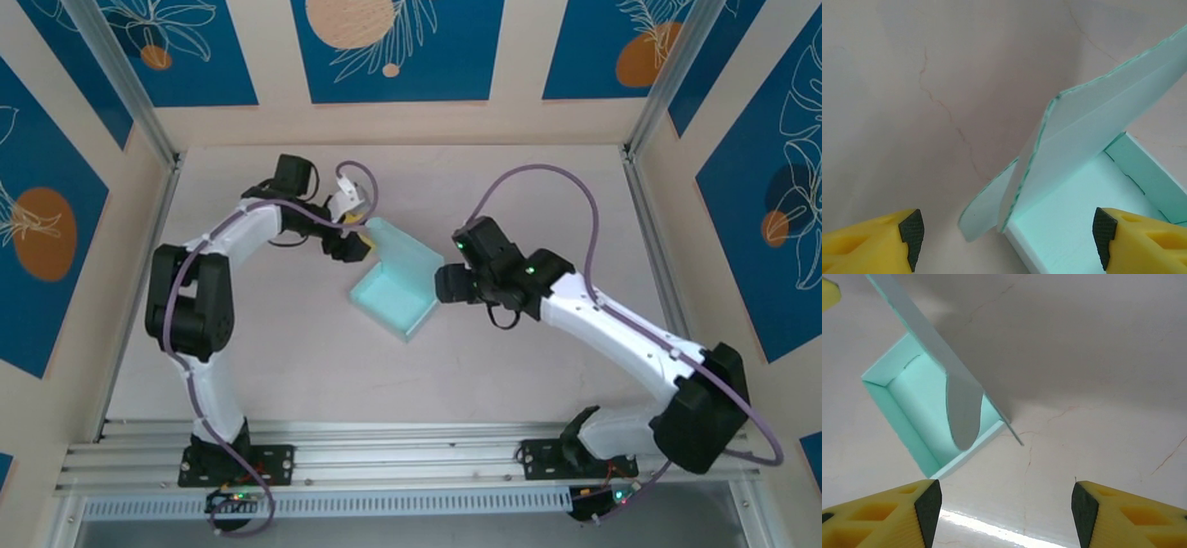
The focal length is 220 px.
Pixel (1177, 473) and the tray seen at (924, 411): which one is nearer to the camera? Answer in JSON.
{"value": "pixel (1177, 473)"}
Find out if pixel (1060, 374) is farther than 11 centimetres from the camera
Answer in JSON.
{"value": true}
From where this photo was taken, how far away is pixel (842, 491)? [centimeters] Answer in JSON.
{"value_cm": 29.5}
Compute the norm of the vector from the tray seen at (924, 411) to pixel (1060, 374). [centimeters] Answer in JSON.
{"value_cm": 17.0}
